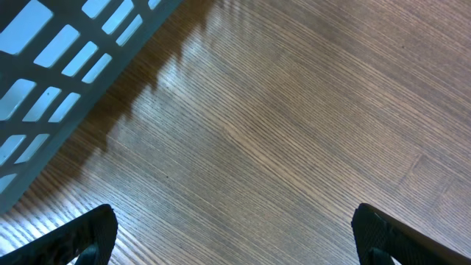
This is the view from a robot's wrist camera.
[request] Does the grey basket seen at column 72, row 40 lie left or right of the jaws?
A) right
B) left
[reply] B)
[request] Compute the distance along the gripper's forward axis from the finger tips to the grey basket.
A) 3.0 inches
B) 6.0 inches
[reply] A)
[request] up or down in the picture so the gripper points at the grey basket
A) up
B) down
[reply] A)
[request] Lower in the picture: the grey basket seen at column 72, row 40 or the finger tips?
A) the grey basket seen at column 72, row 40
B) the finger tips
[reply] B)
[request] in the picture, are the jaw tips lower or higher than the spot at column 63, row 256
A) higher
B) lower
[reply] A)
